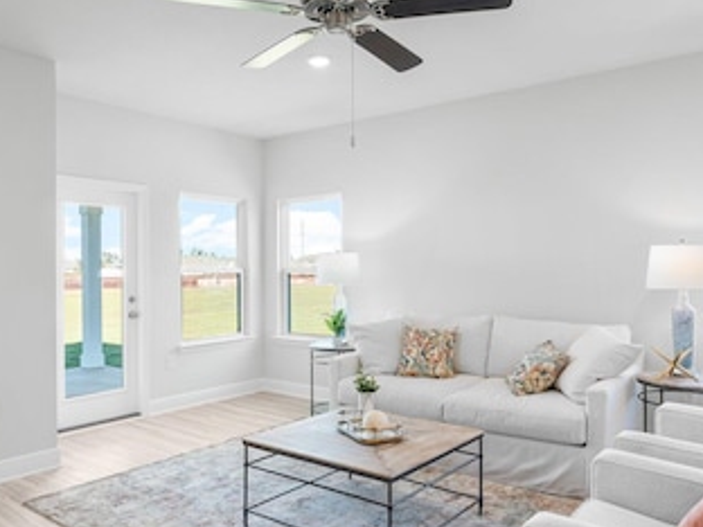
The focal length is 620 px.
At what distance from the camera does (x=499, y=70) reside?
178 inches

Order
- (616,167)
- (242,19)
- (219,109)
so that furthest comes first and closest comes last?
(219,109) > (616,167) > (242,19)

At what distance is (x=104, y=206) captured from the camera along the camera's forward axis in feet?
17.6

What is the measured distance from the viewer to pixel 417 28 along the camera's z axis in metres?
3.72

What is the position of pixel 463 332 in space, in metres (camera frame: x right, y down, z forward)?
(0.88, 0.55, 4.85)

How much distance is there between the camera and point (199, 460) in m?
4.15

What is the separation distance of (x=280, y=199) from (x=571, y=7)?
3.74m

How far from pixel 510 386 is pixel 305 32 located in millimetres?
2627

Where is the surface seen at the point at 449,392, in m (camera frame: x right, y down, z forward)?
(0.66, 0.88, 4.11)

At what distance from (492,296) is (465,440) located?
7.07 feet

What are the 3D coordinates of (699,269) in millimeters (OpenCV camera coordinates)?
(2062, 45, 3702)

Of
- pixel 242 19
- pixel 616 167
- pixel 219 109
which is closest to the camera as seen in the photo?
pixel 242 19

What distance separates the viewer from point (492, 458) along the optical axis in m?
3.82

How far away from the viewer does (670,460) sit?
2407mm

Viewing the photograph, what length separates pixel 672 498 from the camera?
83.8 inches

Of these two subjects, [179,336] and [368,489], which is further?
[179,336]

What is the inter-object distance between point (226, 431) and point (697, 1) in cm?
423

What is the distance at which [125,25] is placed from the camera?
12.0 feet

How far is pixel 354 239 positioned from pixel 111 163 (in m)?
2.26

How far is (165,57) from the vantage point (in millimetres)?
4154

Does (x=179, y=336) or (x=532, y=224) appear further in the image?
(x=179, y=336)

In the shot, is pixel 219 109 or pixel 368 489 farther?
pixel 219 109

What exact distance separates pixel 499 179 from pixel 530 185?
28 centimetres
